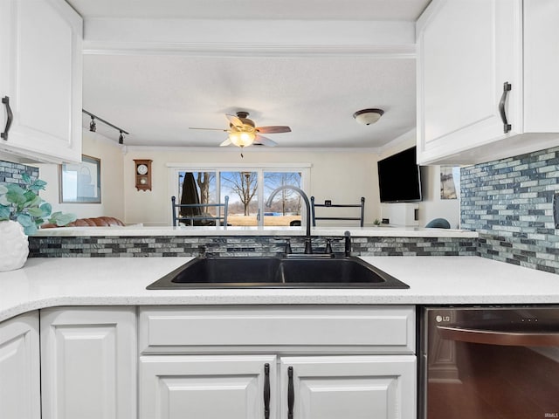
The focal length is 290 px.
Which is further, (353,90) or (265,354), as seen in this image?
(353,90)

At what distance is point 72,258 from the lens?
144cm

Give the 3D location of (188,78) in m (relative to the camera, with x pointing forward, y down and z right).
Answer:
(2.55, -1.16, -0.81)

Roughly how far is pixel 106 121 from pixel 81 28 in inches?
105

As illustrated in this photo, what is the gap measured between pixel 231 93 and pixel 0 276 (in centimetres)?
238

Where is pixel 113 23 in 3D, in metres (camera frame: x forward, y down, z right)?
(1.48, -0.96, -0.85)

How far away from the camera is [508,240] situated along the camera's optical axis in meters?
1.30

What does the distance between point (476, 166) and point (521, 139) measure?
1.75 feet

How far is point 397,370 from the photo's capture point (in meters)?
0.87

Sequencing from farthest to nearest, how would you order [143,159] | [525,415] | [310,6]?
[143,159] → [310,6] → [525,415]

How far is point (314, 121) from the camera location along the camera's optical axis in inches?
154

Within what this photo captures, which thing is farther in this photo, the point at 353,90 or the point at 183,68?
the point at 353,90

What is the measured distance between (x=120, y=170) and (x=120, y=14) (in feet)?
14.4

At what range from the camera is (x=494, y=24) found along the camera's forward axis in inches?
37.9

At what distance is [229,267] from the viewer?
1428 mm

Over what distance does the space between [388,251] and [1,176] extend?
1.90m

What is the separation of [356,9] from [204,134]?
11.5 feet

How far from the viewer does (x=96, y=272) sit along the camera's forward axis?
1.14 m

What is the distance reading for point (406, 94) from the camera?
292cm

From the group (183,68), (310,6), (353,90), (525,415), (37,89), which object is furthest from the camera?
(353,90)

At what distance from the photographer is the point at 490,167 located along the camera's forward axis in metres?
1.42

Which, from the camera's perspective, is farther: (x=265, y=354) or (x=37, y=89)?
(x=37, y=89)

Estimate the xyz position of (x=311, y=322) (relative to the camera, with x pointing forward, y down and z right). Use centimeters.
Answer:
(87, 34, 10)
